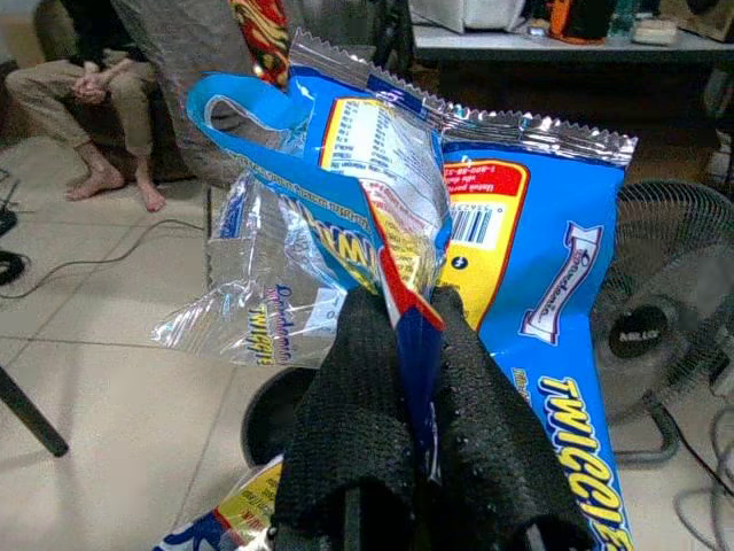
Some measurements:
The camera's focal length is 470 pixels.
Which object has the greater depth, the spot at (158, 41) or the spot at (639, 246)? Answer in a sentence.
Of the pair the spot at (158, 41) and the spot at (639, 246), the one farther out is the spot at (158, 41).
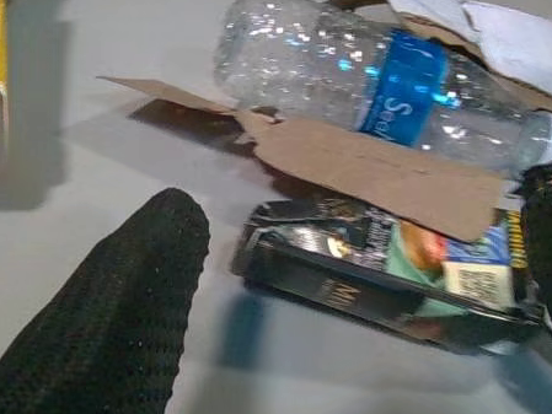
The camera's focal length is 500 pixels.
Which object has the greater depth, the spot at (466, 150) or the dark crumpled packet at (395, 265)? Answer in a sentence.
Of the pair the spot at (466, 150) and the dark crumpled packet at (395, 265), the one farther out is the spot at (466, 150).
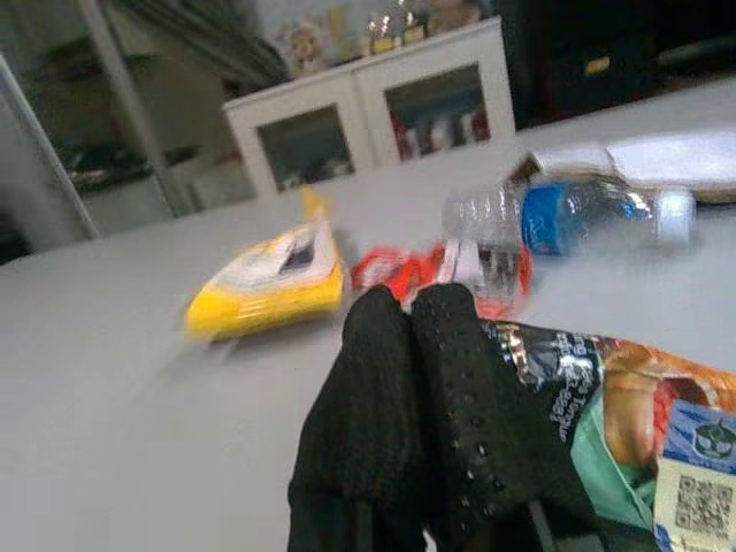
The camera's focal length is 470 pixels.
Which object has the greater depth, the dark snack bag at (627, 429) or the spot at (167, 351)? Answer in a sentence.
Of the pair the dark snack bag at (627, 429) and the spot at (167, 351), the one farther out is the spot at (167, 351).
